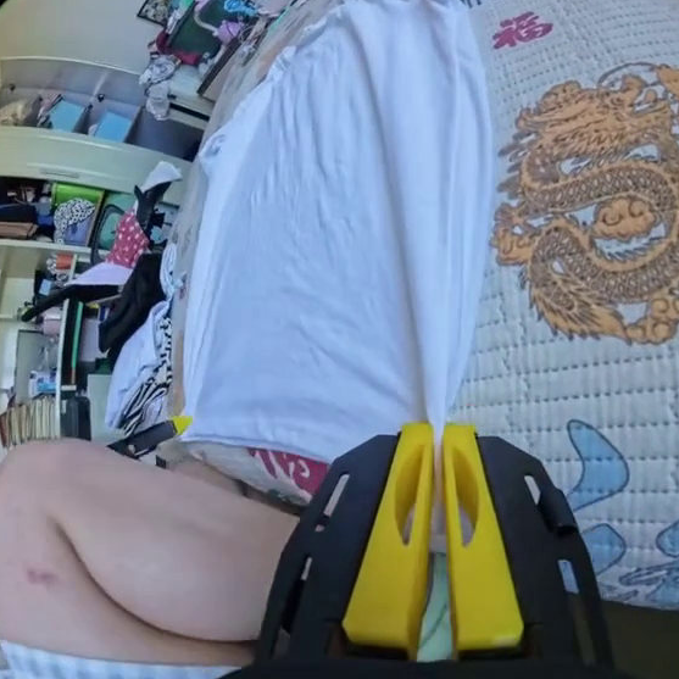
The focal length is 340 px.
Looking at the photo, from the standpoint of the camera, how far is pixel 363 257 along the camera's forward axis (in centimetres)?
24.7

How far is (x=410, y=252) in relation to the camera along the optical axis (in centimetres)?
19.5

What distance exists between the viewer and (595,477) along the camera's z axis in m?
0.106

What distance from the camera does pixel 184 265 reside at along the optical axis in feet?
2.376

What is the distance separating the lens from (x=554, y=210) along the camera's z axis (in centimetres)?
14.5

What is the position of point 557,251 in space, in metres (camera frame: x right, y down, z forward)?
(0.097, -0.047, 0.140)

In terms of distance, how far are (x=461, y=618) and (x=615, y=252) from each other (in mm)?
153

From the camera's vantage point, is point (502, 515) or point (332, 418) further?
point (332, 418)

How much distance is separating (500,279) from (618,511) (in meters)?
0.123

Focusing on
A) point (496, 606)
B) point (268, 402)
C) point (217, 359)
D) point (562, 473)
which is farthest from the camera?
point (217, 359)

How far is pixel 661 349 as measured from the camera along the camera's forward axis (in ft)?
0.314

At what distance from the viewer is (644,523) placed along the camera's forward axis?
0.281ft

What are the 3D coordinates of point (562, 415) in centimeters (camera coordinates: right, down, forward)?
(9.4, 2.9, 12.3)

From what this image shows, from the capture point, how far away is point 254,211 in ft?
1.430

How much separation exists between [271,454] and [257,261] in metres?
0.206

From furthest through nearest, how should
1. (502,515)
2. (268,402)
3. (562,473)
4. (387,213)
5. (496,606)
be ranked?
(268,402) > (387,213) > (562,473) > (502,515) > (496,606)

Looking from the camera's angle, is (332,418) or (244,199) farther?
(244,199)

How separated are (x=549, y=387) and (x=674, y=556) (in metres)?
0.096

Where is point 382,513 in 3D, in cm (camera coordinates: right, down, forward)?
(0.9, 4.2, 7.6)

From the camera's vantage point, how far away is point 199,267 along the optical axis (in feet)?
1.867

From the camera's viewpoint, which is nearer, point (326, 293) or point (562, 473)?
point (562, 473)

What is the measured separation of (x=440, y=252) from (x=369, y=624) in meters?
0.175

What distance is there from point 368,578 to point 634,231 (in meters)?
0.167
